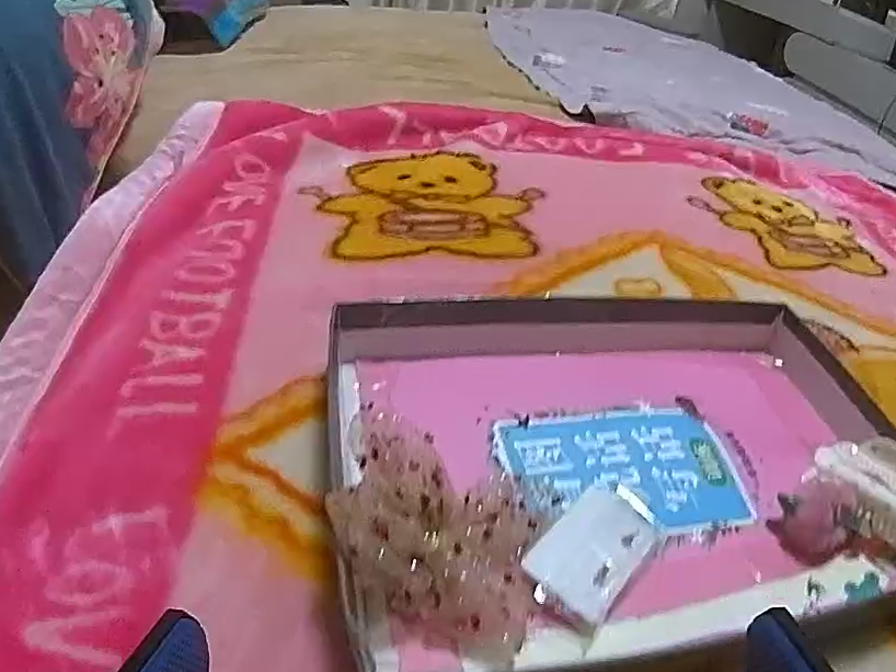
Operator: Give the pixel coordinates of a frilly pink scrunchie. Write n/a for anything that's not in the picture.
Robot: [413, 507]
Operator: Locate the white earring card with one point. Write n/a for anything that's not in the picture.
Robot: [588, 556]
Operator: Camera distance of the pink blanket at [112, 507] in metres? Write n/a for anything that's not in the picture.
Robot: About 0.292 metres from the camera.
